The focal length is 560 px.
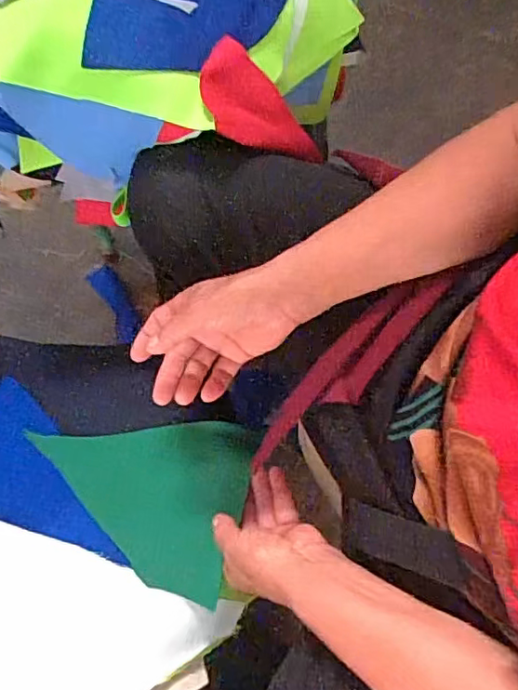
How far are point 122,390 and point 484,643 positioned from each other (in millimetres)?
373

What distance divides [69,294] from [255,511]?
566 millimetres

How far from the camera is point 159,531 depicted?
545mm

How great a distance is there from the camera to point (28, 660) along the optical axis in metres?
0.549

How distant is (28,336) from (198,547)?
21.47 inches

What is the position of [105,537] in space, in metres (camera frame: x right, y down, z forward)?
(-0.143, 0.176, 0.541)

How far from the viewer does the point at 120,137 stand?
45.1cm

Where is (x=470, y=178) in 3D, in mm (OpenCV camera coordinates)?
(146, -116, 383)

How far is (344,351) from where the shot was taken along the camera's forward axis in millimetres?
436

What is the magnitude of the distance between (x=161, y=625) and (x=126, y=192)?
39.5 centimetres

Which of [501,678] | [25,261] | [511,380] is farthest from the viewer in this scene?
[25,261]

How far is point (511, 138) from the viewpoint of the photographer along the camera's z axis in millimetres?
376

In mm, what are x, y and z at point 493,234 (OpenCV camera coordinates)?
(167, -79, 397)

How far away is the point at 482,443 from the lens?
1.110 feet

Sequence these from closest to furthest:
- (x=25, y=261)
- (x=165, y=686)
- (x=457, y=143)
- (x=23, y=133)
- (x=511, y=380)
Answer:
1. (x=511, y=380)
2. (x=457, y=143)
3. (x=23, y=133)
4. (x=165, y=686)
5. (x=25, y=261)

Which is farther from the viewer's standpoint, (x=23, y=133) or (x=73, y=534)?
(x=73, y=534)

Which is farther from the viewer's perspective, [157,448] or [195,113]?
[157,448]

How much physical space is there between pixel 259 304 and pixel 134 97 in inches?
7.31

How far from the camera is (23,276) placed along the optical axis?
0.943 m

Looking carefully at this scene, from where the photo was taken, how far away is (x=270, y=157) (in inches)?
18.03

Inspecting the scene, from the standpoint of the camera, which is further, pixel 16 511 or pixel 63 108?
pixel 16 511

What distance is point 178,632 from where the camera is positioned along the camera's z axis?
1.766 feet

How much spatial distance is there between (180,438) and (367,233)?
11.13 inches
